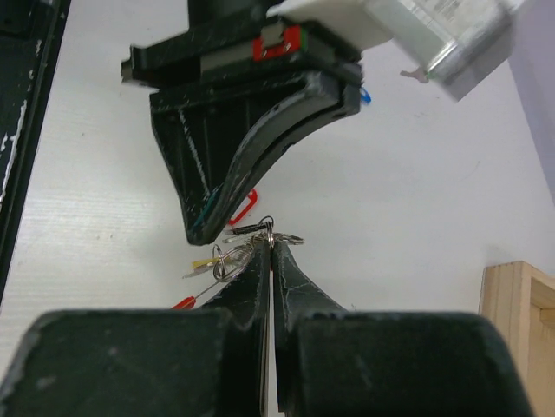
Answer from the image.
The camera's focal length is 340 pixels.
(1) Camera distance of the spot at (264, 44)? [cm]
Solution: 11.9 cm
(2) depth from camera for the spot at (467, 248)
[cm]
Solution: 43.5 cm
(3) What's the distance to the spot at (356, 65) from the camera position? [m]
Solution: 0.159 m
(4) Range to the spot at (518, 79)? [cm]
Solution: 61.5 cm
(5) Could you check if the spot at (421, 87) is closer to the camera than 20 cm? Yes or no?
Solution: no
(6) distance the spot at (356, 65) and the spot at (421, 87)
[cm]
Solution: 40.9 cm
